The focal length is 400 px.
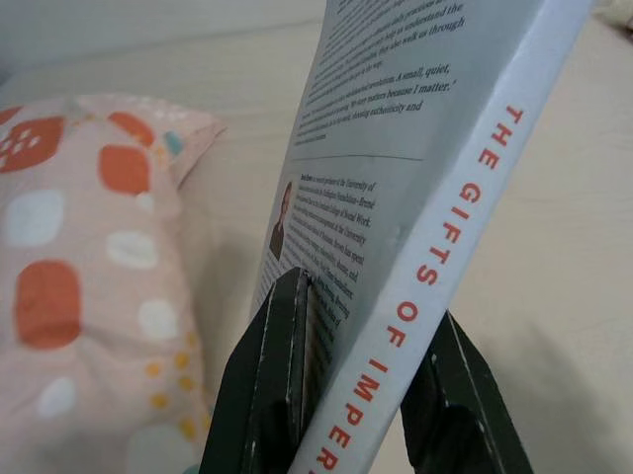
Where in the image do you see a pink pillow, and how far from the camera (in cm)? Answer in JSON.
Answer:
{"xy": [90, 268], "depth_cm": 33.5}

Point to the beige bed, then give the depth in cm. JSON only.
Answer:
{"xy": [554, 297], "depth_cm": 42.8}

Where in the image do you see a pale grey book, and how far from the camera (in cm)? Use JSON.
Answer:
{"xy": [415, 189], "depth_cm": 7.2}

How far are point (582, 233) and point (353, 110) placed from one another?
47.3 cm

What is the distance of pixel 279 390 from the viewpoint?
6.4 centimetres

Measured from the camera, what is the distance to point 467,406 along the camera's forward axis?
0.209 feet

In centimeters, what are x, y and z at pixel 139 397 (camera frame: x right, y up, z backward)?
(-13.2, -12.1, -30.1)

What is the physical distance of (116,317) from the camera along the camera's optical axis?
0.325 m

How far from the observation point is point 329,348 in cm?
8.2

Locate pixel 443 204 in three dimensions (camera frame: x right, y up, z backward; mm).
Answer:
(20, 5, -65)

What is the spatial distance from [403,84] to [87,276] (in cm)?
32.3

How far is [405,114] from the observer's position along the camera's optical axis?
88mm

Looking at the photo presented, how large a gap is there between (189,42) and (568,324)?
2.654ft

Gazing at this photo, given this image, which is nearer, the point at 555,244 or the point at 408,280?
the point at 408,280

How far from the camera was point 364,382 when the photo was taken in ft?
0.217

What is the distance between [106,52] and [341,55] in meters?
0.851

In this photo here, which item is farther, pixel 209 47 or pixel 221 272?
pixel 209 47

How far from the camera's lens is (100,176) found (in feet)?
1.264

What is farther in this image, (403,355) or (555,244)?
(555,244)

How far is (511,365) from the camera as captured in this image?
38.7 centimetres
